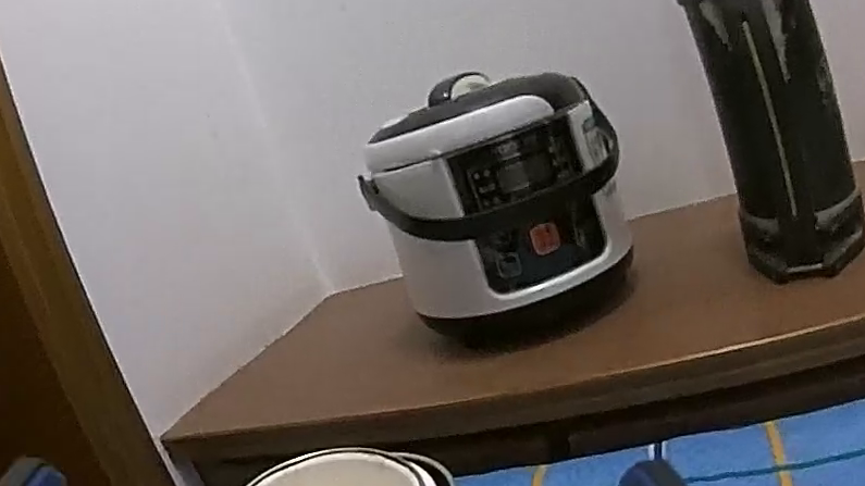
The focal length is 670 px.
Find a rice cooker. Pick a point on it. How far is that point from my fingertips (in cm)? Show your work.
Where the fingertips would meet: pixel (341, 459), depth: about 12.9 cm
Rice cooker: pixel (493, 187), depth: about 49.4 cm
Forward = object depth - fingertip depth = 49.4 - 12.9 = 36.5 cm
Right of the fingertips: about 11.8 cm
Down from the fingertips: about -10.4 cm
Total distance = sqrt(forward^2 + right^2 + down^2) = sqrt(36.5^2 + 11.8^2 + (-10.4)^2) = 39.7 cm
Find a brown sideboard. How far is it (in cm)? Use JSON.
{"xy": [614, 394], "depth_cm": 42.5}
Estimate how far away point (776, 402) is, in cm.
37.5
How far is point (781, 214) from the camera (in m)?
0.416
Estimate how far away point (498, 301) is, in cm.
51.2
